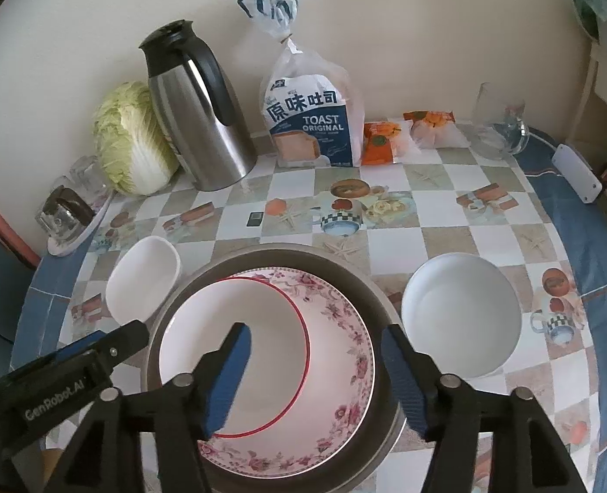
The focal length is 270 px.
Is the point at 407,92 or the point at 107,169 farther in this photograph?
the point at 407,92

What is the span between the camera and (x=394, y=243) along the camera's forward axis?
0.297 m

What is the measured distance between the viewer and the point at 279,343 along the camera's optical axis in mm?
227

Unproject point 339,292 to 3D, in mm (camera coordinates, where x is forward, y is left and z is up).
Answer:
(214, -29, -37)

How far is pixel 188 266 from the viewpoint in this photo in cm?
33.5

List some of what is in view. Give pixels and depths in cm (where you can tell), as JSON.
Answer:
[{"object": "square white bowl", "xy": [143, 281], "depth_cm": 31.4}, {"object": "floral plate", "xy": [344, 325], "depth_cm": 21.1}, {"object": "glass", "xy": [501, 128]}, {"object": "steel thermos jug", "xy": [204, 124], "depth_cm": 33.5}, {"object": "red-rimmed white bowl", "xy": [265, 320]}, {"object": "toast bag", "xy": [309, 124], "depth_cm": 32.8}]

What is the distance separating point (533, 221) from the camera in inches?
10.67

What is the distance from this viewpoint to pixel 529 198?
292 millimetres

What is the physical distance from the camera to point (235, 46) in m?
0.354

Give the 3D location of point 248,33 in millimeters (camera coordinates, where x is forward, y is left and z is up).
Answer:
(337, 96, 356)

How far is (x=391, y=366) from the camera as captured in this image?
9.2 centimetres

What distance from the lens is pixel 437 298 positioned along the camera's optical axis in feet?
0.731

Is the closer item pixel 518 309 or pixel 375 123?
pixel 518 309

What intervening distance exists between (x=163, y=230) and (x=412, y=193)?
374 mm

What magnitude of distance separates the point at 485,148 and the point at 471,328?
0.323 meters

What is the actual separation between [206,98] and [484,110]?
42.7 centimetres

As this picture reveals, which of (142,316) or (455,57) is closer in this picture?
(142,316)

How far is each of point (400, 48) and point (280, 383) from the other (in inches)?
19.89
